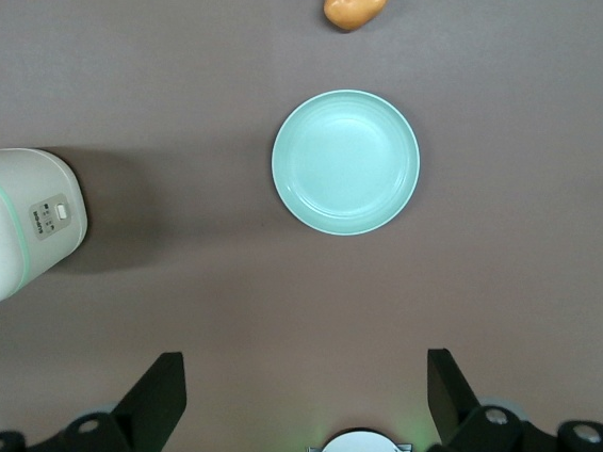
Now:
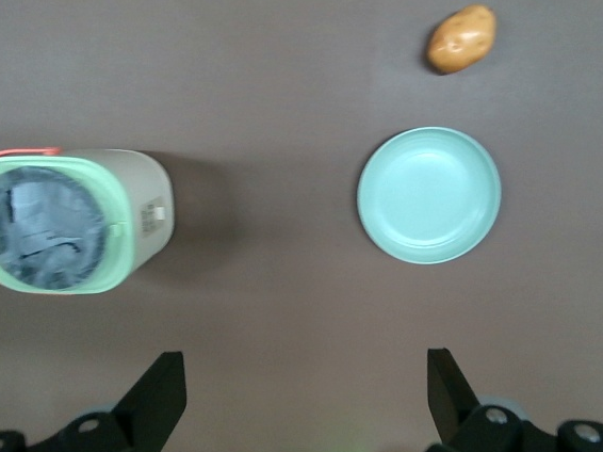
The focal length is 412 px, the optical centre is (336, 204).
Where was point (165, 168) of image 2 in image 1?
[67, 164]
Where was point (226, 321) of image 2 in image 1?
[161, 313]
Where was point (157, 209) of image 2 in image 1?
[55, 208]
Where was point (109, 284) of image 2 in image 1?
[1, 292]
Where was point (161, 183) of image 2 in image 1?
[61, 180]
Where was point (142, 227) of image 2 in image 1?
[36, 229]
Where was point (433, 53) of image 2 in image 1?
[328, 10]
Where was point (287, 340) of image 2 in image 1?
[226, 325]
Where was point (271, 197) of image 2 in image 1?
[185, 182]
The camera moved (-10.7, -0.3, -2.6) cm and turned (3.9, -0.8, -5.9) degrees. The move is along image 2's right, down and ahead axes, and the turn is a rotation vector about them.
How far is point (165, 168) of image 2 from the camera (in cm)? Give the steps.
Same point in image 1: (67, 164)
Lens distortion: small
With the camera's turn undone = (67, 164) rotated by (-3.9, 0.8, 5.9) degrees = (81, 166)
Parallax in x = 81 - 165 = -84 px
Pixels from centre = 81 - 336 = -255 px
Depth = (focal length * move right - pixels from centre * move ahead) / parallax = (412 * (-10.7) - (-255) * (-2.6)) / (-84) = (-4408.4 - 663) / (-84) = -5071.4 / (-84) = 60.4 cm
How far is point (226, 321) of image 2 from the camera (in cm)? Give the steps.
Same point in image 1: (161, 313)
Lens distortion: small
With the camera's turn undone = (161, 313) rotated by (-3.9, 0.8, 5.9) degrees = (153, 324)
Parallax in x = 153 - 226 = -73 px
Pixels from centre = 153 - 336 = -183 px
Depth = (focal length * move right - pixels from centre * move ahead) / parallax = (412 * (-10.7) - (-183) * (-2.6)) / (-73) = (-4408.4 - 475.8) / (-73) = -4884.2 / (-73) = 66.9 cm
